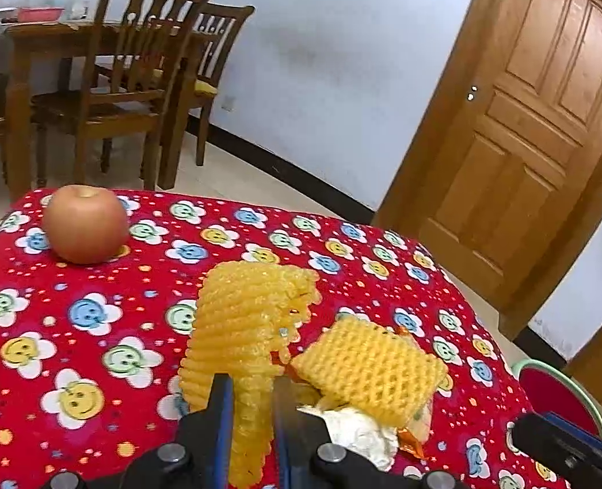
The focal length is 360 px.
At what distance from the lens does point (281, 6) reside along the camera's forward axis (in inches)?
65.73

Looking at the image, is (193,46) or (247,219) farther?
(193,46)

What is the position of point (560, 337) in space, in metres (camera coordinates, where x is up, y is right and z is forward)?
(-0.409, 1.366, 1.428)

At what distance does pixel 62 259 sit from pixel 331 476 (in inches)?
11.11

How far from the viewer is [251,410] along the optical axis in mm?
110

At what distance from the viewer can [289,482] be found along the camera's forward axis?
0.213 feet

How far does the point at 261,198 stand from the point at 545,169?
1504 mm

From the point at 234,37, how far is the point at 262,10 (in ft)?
1.330

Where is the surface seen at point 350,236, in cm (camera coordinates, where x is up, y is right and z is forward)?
(1.2, 6.5, 46.1)

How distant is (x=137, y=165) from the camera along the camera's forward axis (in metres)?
1.660

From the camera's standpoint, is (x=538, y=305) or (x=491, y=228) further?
(x=491, y=228)

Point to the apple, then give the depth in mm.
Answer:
(84, 224), 238 mm

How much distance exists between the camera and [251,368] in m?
0.114

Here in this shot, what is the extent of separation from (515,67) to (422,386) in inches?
75.24

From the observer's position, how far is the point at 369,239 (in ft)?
1.556

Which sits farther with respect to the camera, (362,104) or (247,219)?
(362,104)

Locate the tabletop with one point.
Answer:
(30, 328)

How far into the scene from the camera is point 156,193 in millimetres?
380

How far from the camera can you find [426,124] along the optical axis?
1.545m

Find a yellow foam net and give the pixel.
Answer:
(255, 328)
